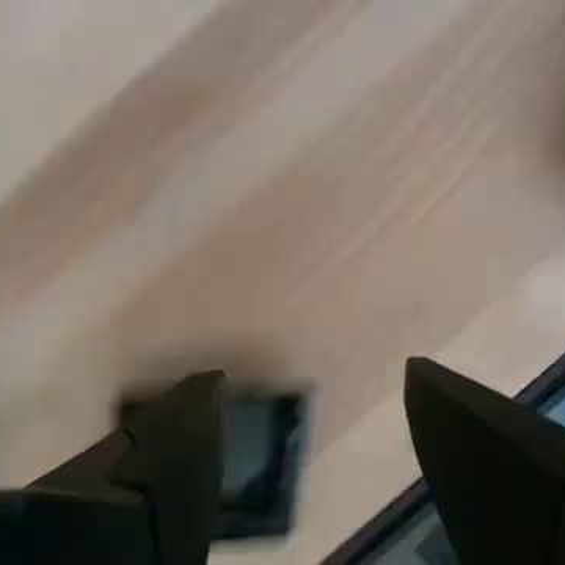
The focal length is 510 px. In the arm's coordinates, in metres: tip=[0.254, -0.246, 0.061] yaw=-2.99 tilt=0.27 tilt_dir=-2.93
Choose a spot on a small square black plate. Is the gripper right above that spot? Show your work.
Small square black plate: at (266, 457)
Spot straight below the gripper: (243, 284)
Offset right in the picture ≈ 0.005 m
Offset up in the picture ≈ -0.062 m
Picture right, in the arm's axes = (cos(yaw), sin(yaw)) = (cos(-2.99), sin(-2.99)) = (-0.989, -0.151)
Picture up, in the arm's axes = (-sin(yaw), cos(yaw)) = (0.151, -0.989)
Move = offset right × picture right + offset up × picture up = 0.005 × (-0.989, -0.151) + (-0.062) × (0.151, -0.989) = (-0.014, 0.061) m
Target = tip + move = (0.254, -0.246) + (-0.014, 0.061) = (0.240, -0.185) m
Distance to move = √((-0.014)² + 0.061²) = 0.063 m
Lined up (within 0.02 m)? 0.063 ≥ 0.02, so no
